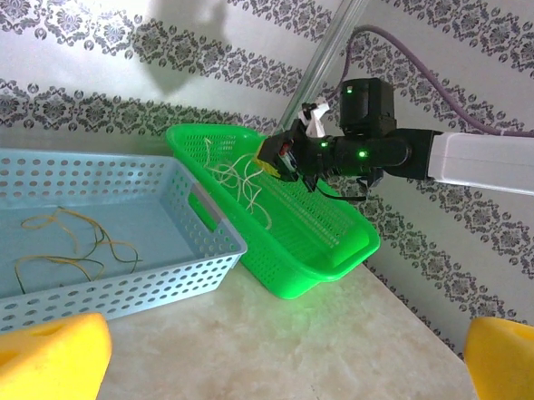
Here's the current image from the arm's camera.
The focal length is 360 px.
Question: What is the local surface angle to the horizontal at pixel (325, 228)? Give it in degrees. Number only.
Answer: 79

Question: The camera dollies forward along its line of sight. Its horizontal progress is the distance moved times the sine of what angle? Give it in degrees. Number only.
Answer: 61

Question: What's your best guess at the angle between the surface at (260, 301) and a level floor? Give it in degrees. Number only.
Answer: 0

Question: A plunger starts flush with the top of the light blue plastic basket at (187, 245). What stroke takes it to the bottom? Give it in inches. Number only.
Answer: 3.1

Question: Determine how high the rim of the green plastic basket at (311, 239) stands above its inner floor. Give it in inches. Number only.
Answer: 3.7

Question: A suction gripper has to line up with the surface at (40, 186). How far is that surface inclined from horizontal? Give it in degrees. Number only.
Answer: 85

